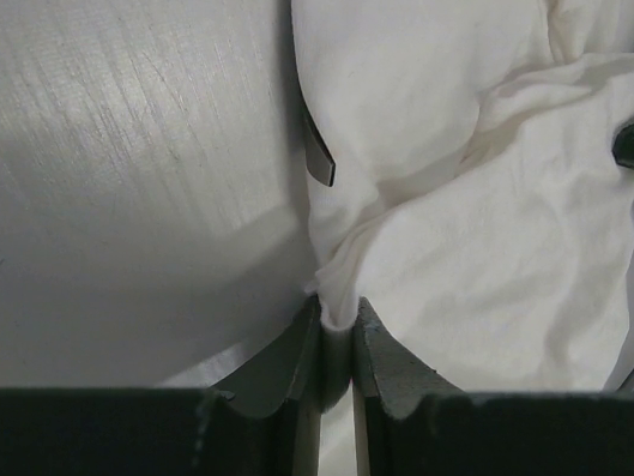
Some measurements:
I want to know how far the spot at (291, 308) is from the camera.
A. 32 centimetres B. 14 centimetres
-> B
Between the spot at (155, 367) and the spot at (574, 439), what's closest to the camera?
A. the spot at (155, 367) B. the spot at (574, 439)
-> B
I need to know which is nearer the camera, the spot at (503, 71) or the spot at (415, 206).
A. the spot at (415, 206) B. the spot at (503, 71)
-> A
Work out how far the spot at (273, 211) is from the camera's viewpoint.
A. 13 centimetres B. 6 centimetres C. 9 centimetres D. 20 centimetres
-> A
